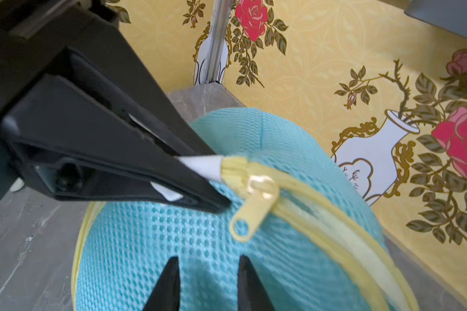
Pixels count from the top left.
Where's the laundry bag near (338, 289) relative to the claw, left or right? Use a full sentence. To reach the laundry bag, the hand has to go right.
